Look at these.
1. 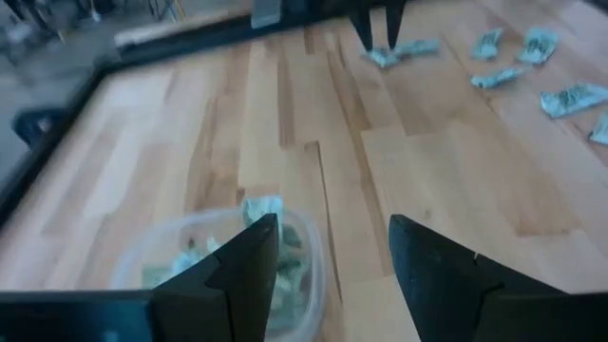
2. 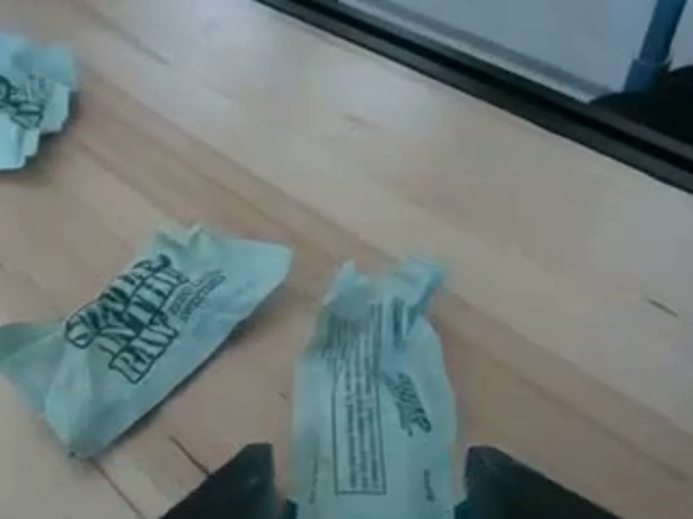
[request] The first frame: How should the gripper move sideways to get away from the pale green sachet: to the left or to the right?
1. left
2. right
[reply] 1
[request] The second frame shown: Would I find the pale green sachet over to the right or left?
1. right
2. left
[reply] 2
